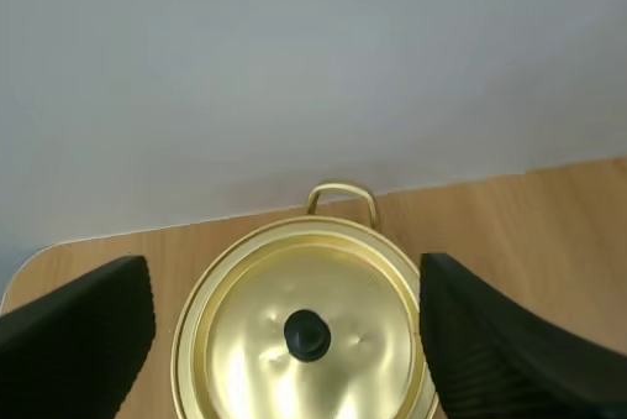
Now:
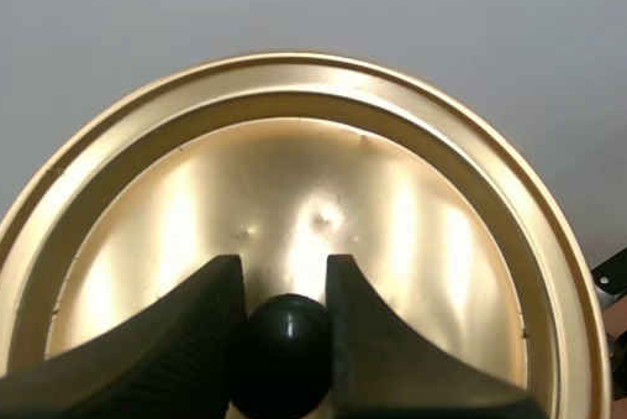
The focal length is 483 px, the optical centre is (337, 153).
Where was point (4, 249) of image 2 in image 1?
moved
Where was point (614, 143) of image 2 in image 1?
out of view
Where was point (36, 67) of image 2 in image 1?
out of view
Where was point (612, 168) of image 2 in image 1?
out of view
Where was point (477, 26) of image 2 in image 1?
out of view
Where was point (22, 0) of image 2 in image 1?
out of view
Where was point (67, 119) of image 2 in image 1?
out of view
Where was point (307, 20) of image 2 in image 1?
out of view
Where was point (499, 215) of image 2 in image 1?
moved
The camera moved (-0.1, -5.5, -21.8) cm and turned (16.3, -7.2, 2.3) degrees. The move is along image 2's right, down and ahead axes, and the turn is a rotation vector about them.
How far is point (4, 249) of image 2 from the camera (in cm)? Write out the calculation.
Same point in image 1: it moved, so can't triangulate
Depth by eye: about 13.2 cm
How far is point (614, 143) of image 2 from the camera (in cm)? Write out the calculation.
Same point in image 1: out of view, so can't triangulate
Depth by eye: about 44.8 cm
